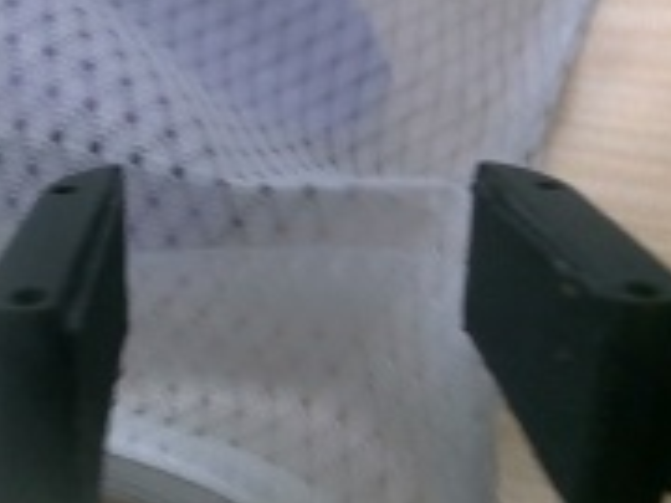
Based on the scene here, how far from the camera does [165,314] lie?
0.145 metres

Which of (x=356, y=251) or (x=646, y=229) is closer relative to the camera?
(x=356, y=251)

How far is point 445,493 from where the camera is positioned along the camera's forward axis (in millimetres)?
126

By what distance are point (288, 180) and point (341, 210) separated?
0.012 m

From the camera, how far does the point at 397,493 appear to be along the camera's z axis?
0.125m

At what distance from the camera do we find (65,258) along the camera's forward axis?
0.078 m

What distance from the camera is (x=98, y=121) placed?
14.5cm

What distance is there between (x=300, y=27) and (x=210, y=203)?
0.189ft

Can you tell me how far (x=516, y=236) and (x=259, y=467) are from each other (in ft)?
0.194

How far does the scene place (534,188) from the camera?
100 mm

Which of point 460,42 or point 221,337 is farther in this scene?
point 460,42

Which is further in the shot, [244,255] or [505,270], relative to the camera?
[244,255]

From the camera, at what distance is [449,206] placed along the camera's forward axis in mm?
176

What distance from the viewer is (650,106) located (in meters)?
0.214

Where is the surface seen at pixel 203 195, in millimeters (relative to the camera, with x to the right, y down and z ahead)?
(-24, -10, 146)

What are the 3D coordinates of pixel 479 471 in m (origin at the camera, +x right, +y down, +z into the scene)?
(0.022, 0.034, 0.132)

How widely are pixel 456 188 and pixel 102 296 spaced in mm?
111

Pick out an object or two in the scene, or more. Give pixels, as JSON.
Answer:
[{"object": "mesh bag", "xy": [5, 13]}]
